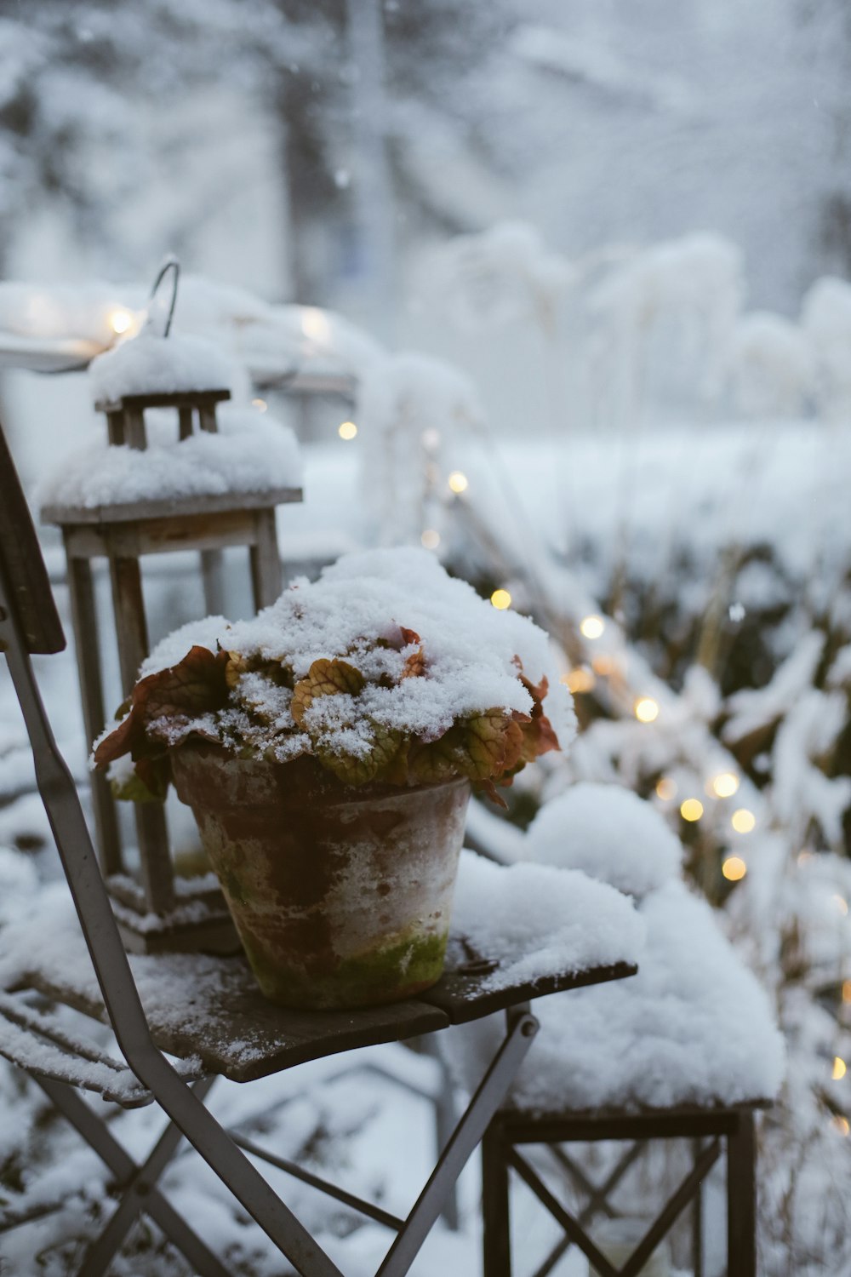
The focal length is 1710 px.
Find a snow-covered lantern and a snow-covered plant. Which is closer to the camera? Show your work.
Snow-covered lantern: at (163, 518), depth ~ 123.1 cm
Snow-covered plant: at (354, 684), depth ~ 105.6 cm
Compare the depths: 105.6 < 123.1
Closer: snow-covered plant
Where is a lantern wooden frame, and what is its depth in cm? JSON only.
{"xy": [125, 551], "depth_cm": 121.9}
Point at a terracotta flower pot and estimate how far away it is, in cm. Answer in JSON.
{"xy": [328, 873], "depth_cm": 107.2}
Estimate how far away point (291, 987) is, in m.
1.104
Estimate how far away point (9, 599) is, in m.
0.948
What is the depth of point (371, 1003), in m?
1.105
